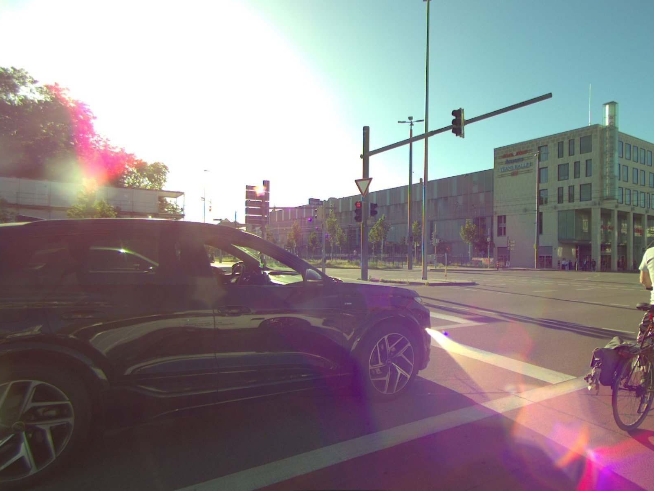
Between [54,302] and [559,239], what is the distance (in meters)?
72.9

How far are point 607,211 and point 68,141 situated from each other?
8013 centimetres

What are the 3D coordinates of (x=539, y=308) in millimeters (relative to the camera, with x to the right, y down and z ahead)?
(5334, 1508, 9850)

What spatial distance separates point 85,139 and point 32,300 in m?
55.2

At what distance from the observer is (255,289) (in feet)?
13.9

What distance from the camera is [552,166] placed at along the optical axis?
2504 inches

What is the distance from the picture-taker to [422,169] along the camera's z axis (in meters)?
19.6

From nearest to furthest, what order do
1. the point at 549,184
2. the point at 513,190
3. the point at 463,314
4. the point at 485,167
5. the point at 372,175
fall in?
the point at 463,314, the point at 372,175, the point at 549,184, the point at 513,190, the point at 485,167

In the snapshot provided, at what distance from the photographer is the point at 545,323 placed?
7.84m

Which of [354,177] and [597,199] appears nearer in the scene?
[354,177]

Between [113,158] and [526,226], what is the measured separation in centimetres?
6358

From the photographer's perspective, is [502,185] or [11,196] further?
[502,185]

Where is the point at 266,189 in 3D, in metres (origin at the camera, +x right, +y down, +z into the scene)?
(-4.98, -4.47, 33.70)

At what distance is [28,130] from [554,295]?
56967mm

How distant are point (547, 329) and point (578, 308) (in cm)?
378

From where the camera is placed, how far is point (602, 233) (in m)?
65.7

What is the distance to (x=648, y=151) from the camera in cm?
6733

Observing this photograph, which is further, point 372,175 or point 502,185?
point 502,185

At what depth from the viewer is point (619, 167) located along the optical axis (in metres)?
62.1

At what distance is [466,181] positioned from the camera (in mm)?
77847

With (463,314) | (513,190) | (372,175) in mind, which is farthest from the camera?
(513,190)

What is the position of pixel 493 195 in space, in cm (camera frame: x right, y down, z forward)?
(3049, -877, 7255)

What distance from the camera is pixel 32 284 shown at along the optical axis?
2.65 m
